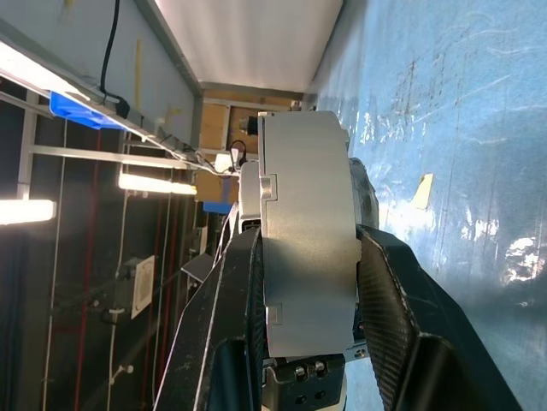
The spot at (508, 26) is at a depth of 17 cm.
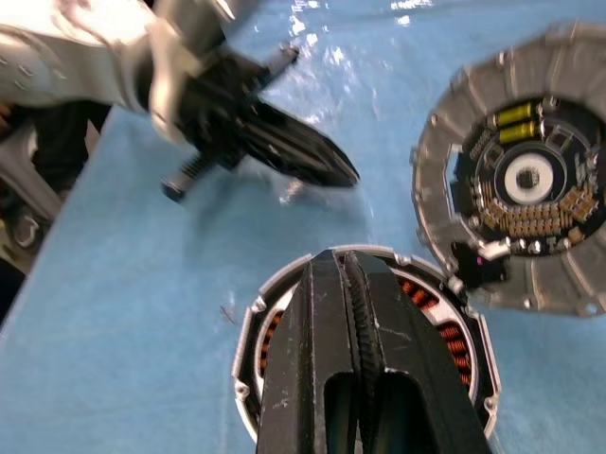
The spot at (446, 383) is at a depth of 6 cm.
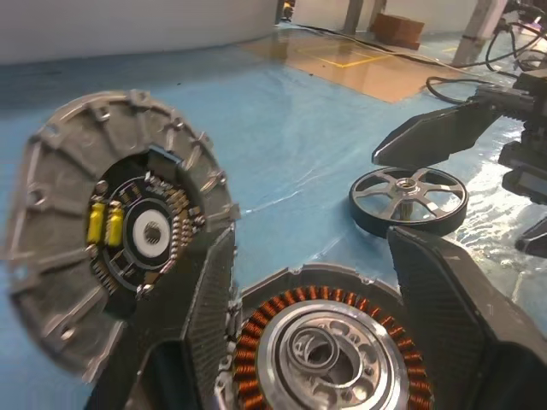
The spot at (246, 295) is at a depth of 15 cm.
